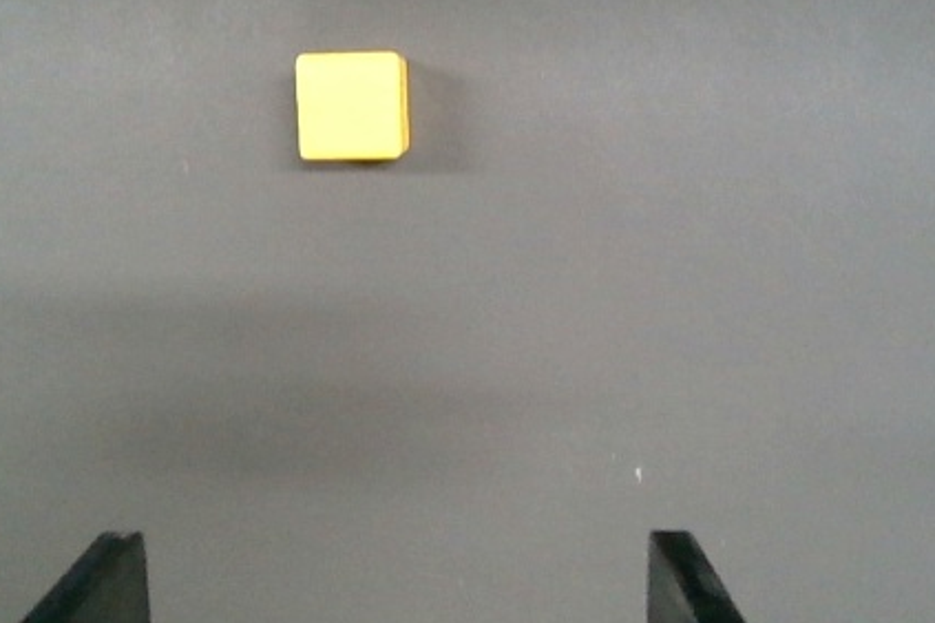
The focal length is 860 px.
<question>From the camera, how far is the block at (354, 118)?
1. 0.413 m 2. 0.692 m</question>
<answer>1.</answer>
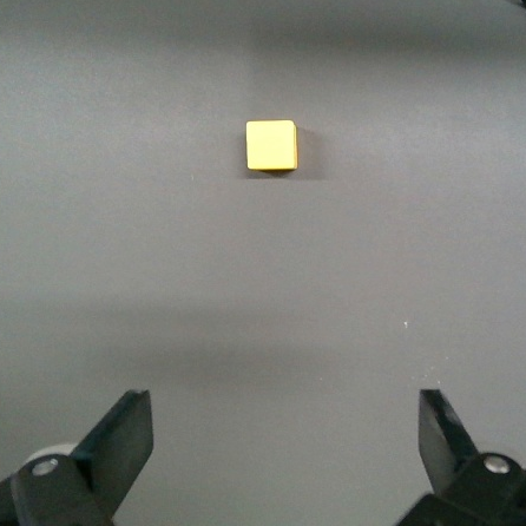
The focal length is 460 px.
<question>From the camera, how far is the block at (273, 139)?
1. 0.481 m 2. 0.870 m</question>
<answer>1.</answer>
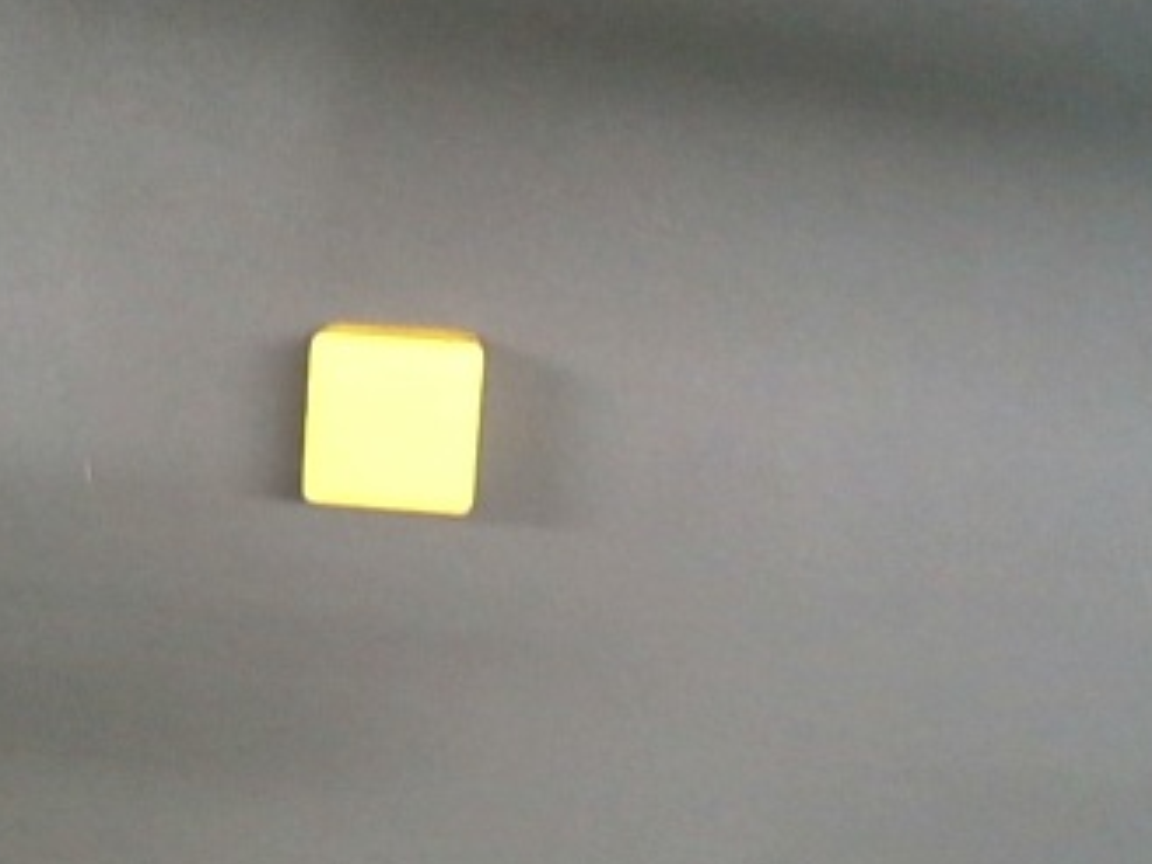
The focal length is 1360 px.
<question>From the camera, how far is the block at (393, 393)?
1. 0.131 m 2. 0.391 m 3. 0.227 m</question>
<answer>2.</answer>
